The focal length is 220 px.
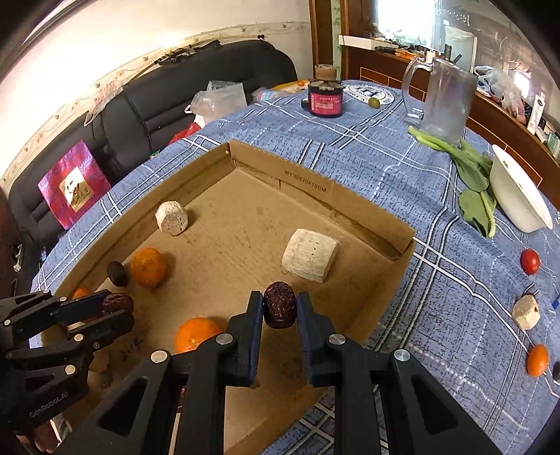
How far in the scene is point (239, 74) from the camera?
0.833 metres

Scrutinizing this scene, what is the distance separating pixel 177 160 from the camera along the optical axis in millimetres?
257

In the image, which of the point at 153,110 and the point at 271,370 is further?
the point at 153,110

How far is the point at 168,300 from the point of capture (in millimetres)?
151

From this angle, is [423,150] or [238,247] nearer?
[238,247]

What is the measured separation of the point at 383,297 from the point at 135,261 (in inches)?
7.02

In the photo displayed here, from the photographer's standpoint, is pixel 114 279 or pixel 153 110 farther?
pixel 153 110

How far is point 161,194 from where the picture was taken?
7.33 inches

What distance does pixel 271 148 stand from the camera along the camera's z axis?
23.5 cm

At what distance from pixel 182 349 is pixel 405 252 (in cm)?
15.9

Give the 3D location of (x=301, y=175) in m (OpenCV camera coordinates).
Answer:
(0.021, -0.054, 0.172)

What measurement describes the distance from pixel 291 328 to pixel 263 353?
0.025 m

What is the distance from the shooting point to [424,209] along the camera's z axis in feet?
0.566

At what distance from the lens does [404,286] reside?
14.4cm

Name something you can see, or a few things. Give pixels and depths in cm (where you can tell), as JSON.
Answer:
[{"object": "clear jug", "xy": [445, 102]}, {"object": "shallow cardboard box", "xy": [350, 207], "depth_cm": 15.4}, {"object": "cherry tomato", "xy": [529, 261]}, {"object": "pale chunk", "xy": [525, 312]}, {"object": "black sofa", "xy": [147, 105], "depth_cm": 70.0}, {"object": "white bowl", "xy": [518, 196]}]

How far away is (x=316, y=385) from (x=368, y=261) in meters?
0.113

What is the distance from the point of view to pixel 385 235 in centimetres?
14.2

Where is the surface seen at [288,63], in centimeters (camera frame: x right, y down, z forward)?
(7.0, -103.2, 93.0)
